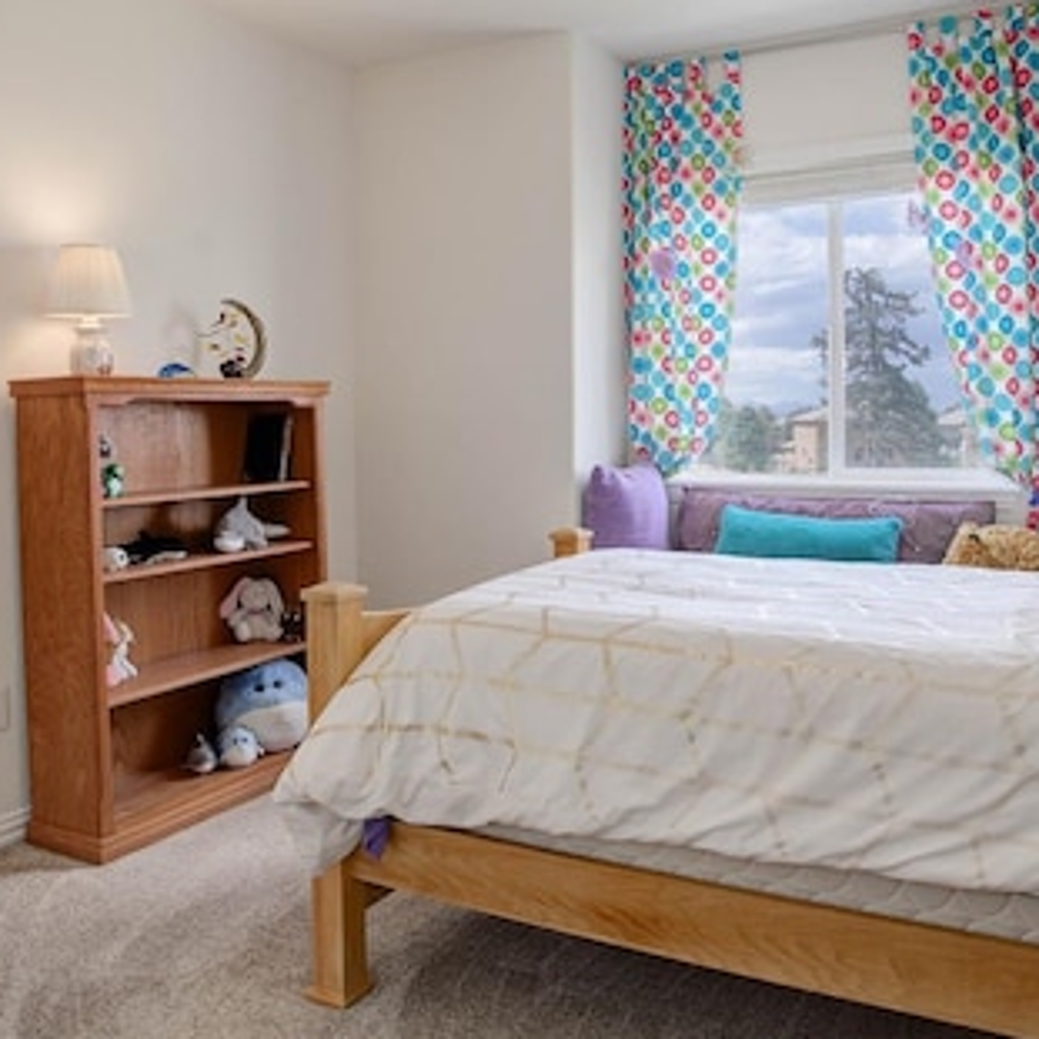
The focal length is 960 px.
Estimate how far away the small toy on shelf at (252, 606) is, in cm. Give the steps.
Endpoints: (218, 609), (287, 610)
Actual size: about 23.8 cm
Size in the image = sqrt((287 - 218)^2 + (610 - 609)^2) = 69 px
Depth = focal length * actual size / size in the image = 960 * 23.8 / 69 = 331.1 cm
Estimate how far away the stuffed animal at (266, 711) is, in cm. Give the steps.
Endpoints: (268, 660), (269, 753)
Actual size: about 30.3 cm
Size in the image = sqrt((269 - 268)^2 + (753 - 660)^2) = 93 px
Depth = focal length * actual size / size in the image = 960 * 30.3 / 93 = 312.8 cm
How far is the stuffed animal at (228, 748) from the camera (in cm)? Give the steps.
Endpoints: (184, 767), (263, 753)
Actual size: about 25.5 cm
Size in the image = sqrt((263 - 184)^2 + (767 - 753)^2) = 80 px
Depth = focal length * actual size / size in the image = 960 * 25.5 / 80 = 306.0 cm
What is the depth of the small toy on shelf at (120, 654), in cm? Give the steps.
Endpoints: (105, 612), (110, 686)
Actual size: about 21.7 cm
Size in the image = sqrt((110 - 105)^2 + (686 - 612)^2) = 74 px
Depth = focal length * actual size / size in the image = 960 * 21.7 / 74 = 281.5 cm
